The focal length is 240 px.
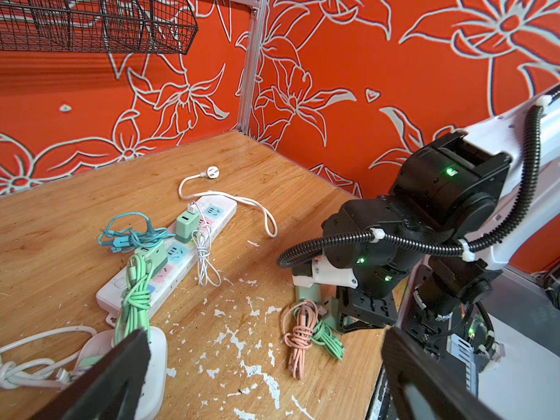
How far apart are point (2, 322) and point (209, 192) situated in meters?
0.37

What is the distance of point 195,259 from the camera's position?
43.3 centimetres

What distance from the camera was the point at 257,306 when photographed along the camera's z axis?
0.42m

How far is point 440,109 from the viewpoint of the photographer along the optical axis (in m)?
0.63

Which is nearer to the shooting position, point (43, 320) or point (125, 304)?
point (125, 304)

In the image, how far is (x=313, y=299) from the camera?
42.2 centimetres

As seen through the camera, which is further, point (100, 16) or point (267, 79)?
point (267, 79)

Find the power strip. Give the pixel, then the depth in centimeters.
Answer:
(176, 273), 39.0 centimeters

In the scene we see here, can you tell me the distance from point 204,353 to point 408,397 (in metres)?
0.33

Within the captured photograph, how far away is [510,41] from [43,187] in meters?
1.03

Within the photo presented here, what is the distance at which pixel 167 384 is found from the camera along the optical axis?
307 millimetres

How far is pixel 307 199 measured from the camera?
2.257 ft

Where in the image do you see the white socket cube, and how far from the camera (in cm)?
(158, 349), 30.6 cm

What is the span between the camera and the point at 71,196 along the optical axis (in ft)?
1.60

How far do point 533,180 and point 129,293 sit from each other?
39.4 centimetres

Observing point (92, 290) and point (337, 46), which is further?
point (337, 46)

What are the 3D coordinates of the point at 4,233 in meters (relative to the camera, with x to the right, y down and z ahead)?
(-0.481, 0.039, 0.393)

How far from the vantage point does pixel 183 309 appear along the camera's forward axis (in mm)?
381

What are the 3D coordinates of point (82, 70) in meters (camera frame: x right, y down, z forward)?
(-0.424, -0.279, 0.482)
